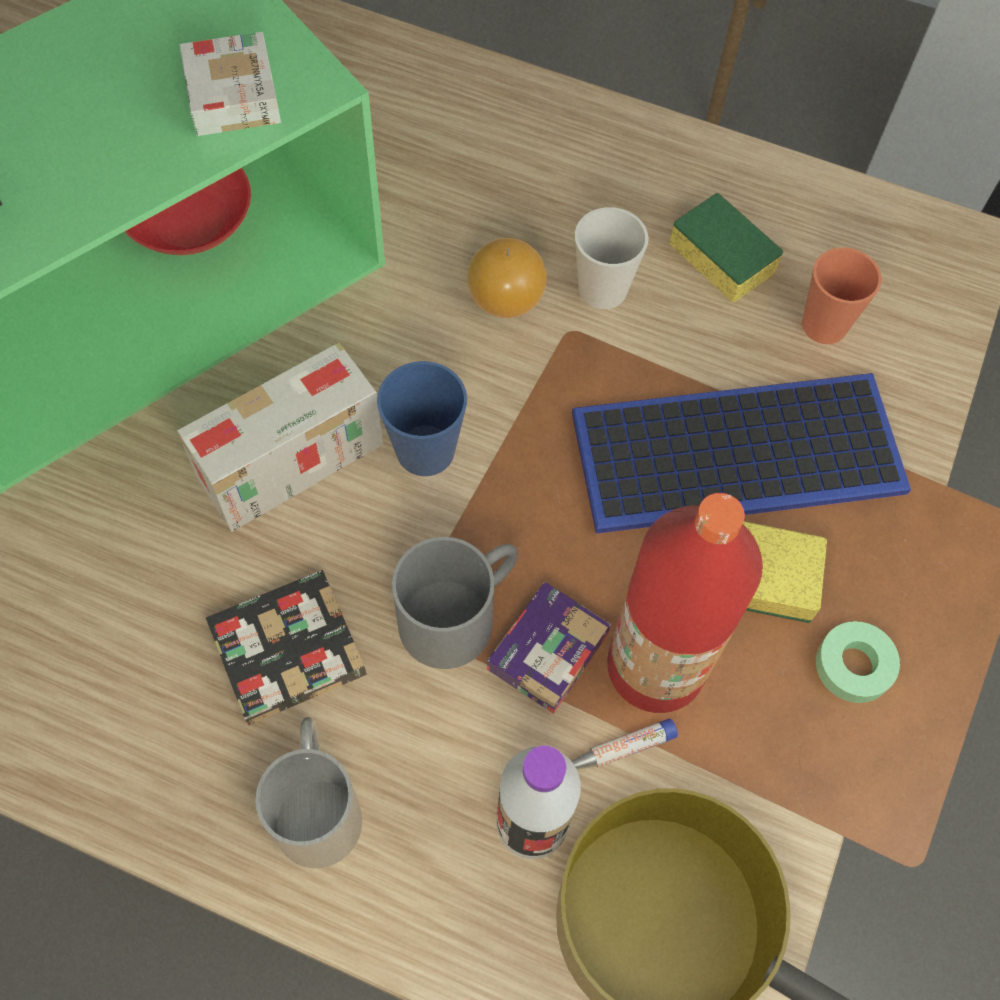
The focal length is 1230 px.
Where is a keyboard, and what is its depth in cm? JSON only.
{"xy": [738, 450], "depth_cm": 116.9}
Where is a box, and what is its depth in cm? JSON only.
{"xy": [229, 83], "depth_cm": 102.1}
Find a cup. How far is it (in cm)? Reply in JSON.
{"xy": [423, 412], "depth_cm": 117.1}
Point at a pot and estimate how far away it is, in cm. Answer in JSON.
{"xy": [677, 905], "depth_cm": 99.8}
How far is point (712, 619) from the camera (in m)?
0.866
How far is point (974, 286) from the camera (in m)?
1.281
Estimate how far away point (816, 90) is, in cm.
259.7
